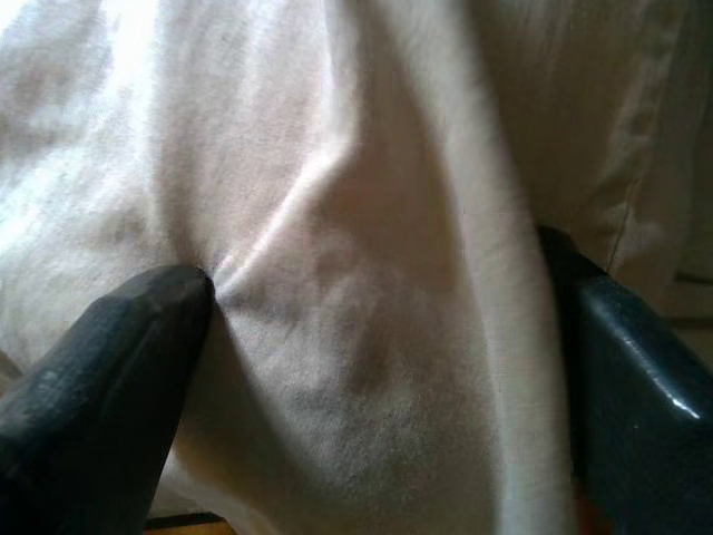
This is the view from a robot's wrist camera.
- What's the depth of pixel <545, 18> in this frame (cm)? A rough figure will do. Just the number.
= 8
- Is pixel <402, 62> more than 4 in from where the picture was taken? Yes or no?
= No.
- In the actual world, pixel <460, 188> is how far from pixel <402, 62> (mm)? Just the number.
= 22
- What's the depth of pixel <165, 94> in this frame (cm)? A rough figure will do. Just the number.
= 9
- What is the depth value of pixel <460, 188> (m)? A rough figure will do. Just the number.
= 0.07
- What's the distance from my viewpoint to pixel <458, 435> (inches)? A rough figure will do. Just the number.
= 3
